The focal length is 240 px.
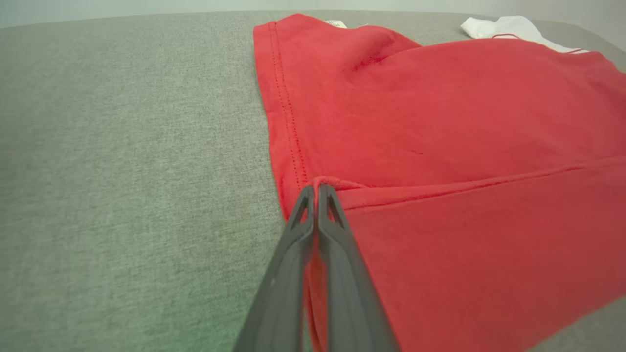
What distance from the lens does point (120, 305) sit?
0.095m

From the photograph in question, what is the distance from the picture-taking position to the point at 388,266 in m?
0.112

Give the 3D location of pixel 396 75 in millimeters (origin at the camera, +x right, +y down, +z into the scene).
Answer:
(69, -92, 193)

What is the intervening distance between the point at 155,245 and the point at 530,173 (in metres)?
0.223

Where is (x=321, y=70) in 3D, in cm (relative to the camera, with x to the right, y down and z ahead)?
(0.6, -8.5, 17.2)

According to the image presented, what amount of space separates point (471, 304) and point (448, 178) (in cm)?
7.1

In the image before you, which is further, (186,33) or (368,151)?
(186,33)

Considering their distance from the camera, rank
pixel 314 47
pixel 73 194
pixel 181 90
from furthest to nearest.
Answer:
1. pixel 314 47
2. pixel 181 90
3. pixel 73 194

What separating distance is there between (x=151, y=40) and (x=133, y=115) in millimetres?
95

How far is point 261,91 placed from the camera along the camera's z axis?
162mm

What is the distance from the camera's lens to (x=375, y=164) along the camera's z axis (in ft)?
0.470

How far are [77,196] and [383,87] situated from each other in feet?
0.676

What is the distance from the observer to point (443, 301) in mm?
108

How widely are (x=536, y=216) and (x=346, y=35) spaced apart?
0.191 metres

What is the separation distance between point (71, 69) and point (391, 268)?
0.838 ft

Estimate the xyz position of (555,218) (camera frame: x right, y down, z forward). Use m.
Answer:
(0.148, 0.020, 0.137)

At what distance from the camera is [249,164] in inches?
5.21

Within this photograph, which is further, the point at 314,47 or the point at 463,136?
the point at 314,47

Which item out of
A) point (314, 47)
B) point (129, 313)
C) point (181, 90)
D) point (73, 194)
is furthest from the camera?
point (314, 47)

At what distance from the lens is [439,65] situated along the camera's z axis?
0.204m

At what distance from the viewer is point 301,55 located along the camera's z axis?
182 millimetres

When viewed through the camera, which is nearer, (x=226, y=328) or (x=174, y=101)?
(x=226, y=328)

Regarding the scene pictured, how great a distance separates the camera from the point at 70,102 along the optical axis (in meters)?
0.146
